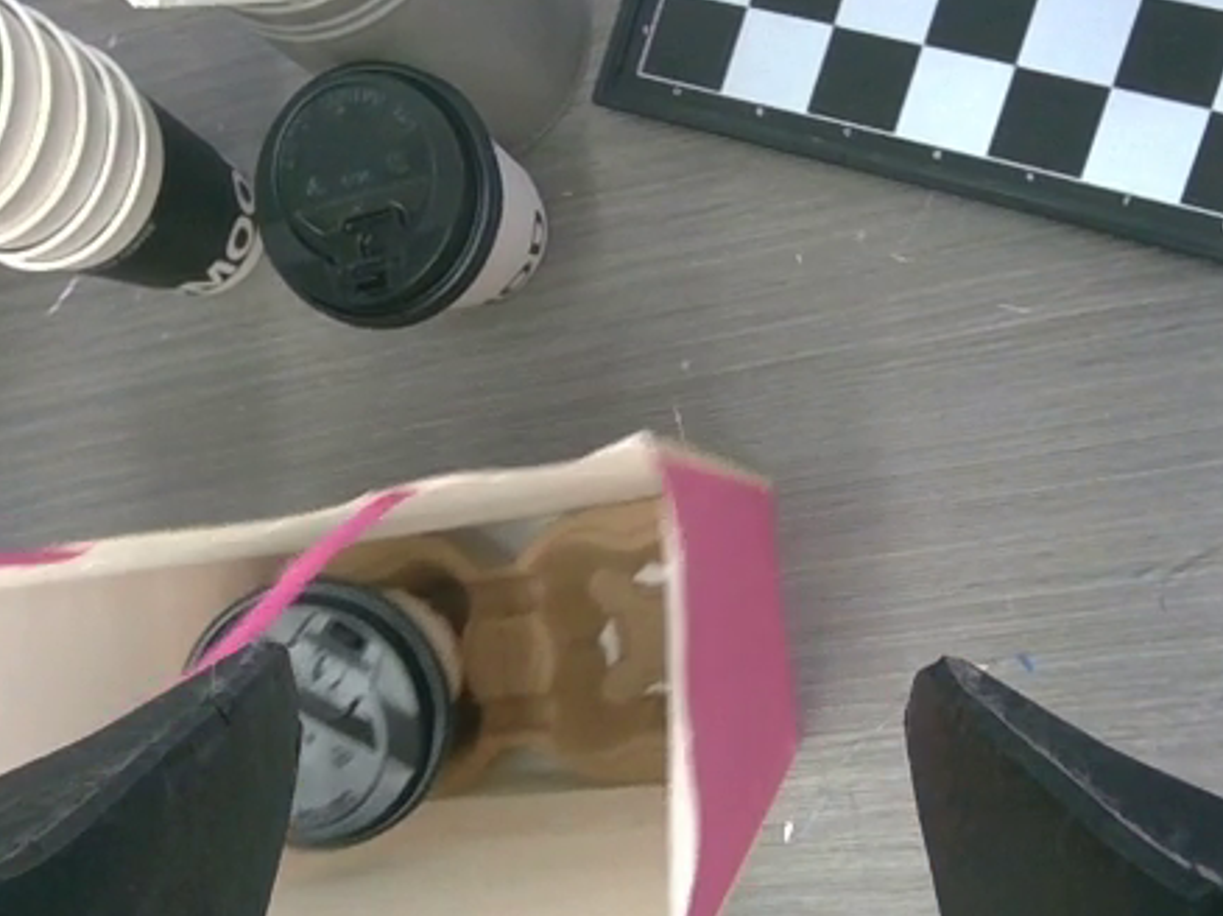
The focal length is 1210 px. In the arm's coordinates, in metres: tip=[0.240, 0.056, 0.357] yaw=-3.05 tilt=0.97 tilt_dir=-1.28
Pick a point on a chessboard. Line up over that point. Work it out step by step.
Chessboard: at (1160, 46)
Spot straight below the gripper: (847, 635)
Error right in the image: about 0.118 m
Error up in the image: about 0.216 m
Image right, in the arm's axes = (cos(yaw), sin(yaw)) = (cos(-3.05), sin(-3.05)) = (-0.996, -0.091)
Image up, in the arm's axes = (-sin(yaw), cos(yaw)) = (0.091, -0.996)
Move = error right * image right + error up * image up = 0.118 * (-0.996, -0.091) + 0.216 * (0.091, -0.996) = (-0.098, -0.226) m
Target = tip + move = (0.240, 0.056) + (-0.098, -0.226) = (0.142, -0.170) m
Distance to move = sqrt((-0.098)^2 + (-0.226)^2) = 0.246 m
Lined up already (within 0.02 m)? 0.246 >= 0.02, so no
